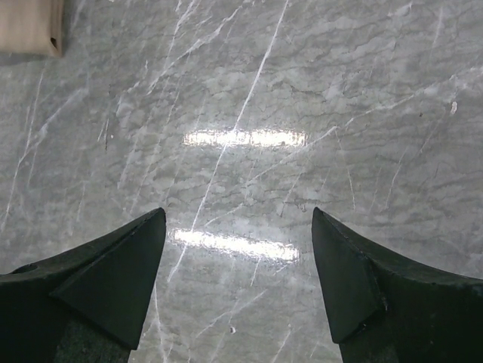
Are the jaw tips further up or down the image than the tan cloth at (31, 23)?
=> Down
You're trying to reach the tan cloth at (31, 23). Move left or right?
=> Left
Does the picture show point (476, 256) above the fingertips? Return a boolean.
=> False
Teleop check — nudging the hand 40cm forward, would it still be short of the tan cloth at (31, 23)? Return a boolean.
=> False
